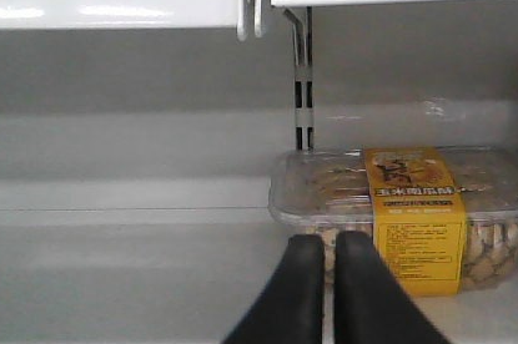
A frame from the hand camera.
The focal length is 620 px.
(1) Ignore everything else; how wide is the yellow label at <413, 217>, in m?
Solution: About 0.074 meters.
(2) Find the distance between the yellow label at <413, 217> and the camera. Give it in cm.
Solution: Depth: 49.5 centimeters.
